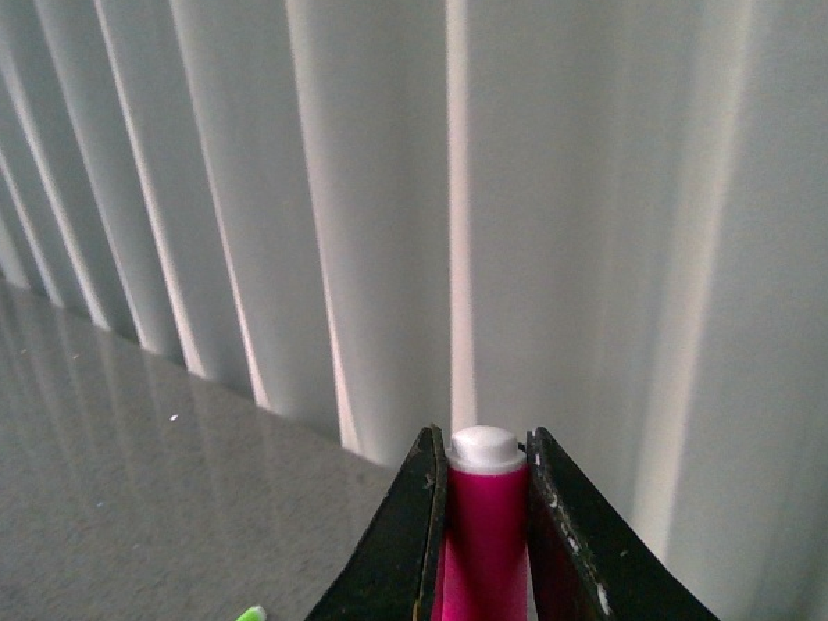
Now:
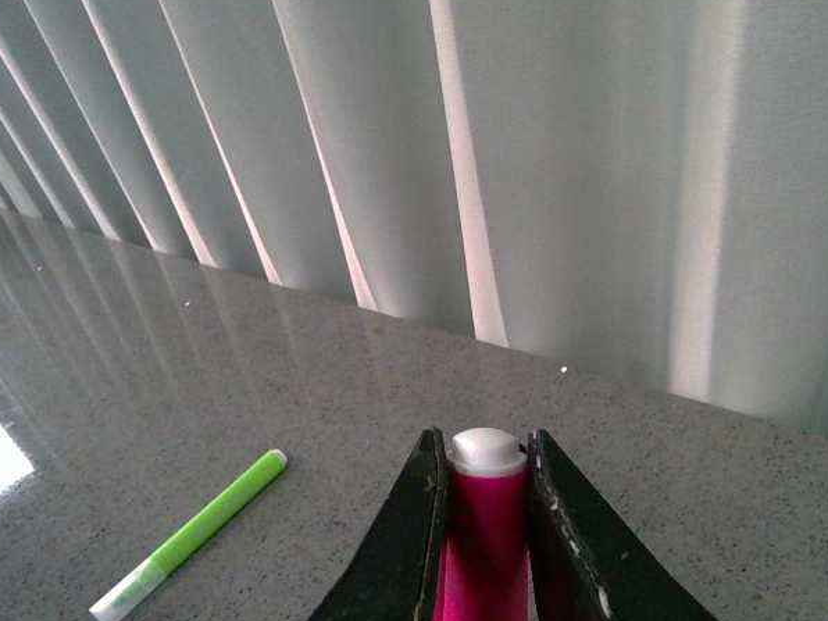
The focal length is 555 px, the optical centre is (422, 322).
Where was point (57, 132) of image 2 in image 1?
[69, 228]
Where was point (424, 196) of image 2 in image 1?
[419, 363]
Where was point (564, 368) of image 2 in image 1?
hidden
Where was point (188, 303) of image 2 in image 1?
[174, 417]
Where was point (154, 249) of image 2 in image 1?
[144, 347]
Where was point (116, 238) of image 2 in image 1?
[104, 326]
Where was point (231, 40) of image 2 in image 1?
[262, 203]
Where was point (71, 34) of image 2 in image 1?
[108, 158]
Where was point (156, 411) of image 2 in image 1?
[135, 542]
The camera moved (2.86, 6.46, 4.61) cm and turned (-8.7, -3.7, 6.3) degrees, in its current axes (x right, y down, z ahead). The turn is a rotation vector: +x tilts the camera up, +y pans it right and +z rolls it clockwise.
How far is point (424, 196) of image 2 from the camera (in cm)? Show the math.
In image 1: (419, 363)
Lens distortion: small
Without the rotation = (419, 363) rotated by (8.7, 3.7, -6.3) degrees = (455, 277)
Shift in y = 277 - 196 = 81 px
Pixels from centre = 277 - 322 = -45 px
Depth = (focal length × move down - pixels from centre × move ahead) / shift = (555 × 6.46 - (-45) × 4.61) / 81 = (3585.3 - (-207.45)) / 81 = 3792.75 / 81 = 46.8 cm
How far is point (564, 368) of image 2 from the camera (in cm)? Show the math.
In image 1: hidden, so can't triangulate
Estimated depth ≈ 41.9 cm
